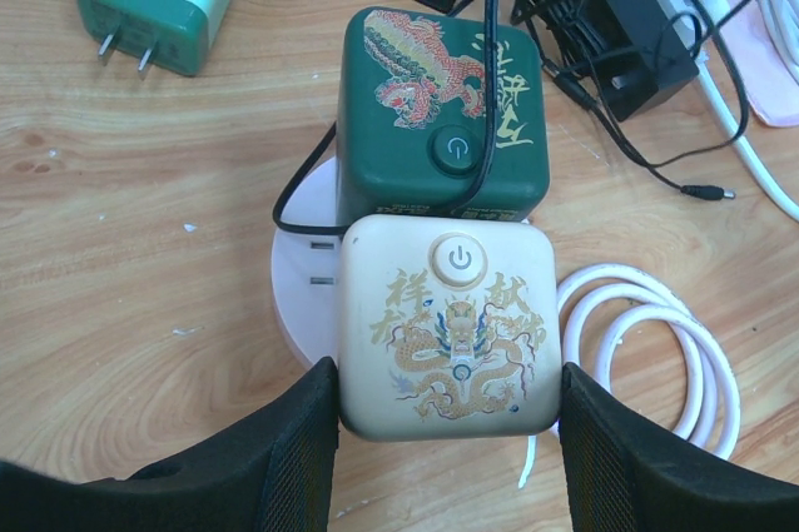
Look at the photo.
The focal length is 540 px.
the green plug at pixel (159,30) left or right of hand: Left.
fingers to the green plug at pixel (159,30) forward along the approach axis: 12 cm.
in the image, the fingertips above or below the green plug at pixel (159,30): Below.
